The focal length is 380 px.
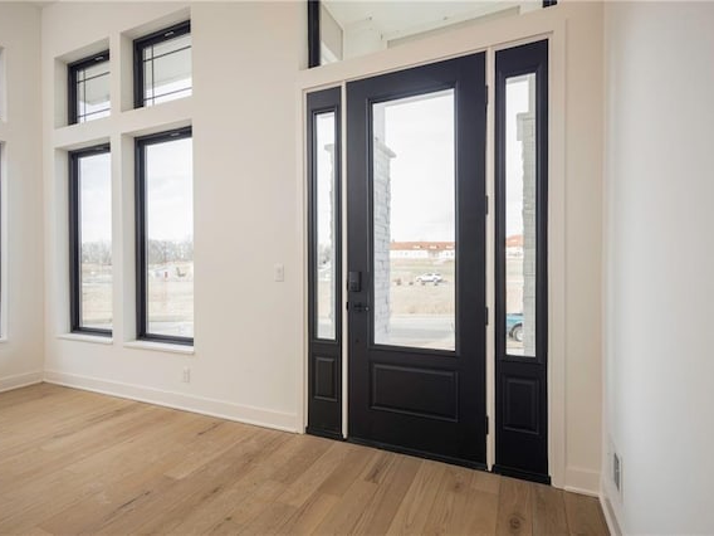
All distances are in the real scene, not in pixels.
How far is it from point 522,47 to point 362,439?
266 centimetres

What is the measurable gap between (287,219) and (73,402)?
270cm

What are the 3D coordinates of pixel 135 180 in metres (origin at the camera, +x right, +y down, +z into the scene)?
(-2.18, -0.86, 3.82)

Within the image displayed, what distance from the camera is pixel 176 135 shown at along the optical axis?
3615 millimetres

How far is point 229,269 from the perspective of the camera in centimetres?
313

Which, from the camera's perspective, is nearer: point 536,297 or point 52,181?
point 536,297

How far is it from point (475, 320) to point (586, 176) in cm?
100

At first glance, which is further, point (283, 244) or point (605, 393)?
point (283, 244)

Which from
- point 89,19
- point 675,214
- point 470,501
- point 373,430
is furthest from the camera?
point 89,19

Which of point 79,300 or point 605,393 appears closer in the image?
point 605,393

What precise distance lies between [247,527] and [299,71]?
285 centimetres

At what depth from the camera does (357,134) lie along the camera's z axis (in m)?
2.63

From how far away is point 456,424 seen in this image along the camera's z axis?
237 cm

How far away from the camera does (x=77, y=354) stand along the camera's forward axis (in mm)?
4000

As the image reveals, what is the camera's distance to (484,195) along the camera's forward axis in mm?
2280

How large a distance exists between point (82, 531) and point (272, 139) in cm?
256

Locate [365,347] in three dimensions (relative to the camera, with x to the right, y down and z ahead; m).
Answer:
(0.06, 0.55, 2.65)

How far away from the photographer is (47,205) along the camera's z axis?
4.20m

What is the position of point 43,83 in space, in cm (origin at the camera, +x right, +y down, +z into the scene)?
(-337, -198, 419)

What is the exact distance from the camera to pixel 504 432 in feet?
7.36

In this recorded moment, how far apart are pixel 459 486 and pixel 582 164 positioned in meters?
1.90

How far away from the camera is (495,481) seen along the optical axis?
217 cm

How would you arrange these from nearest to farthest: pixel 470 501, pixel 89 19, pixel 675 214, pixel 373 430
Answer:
pixel 675 214 < pixel 470 501 < pixel 373 430 < pixel 89 19
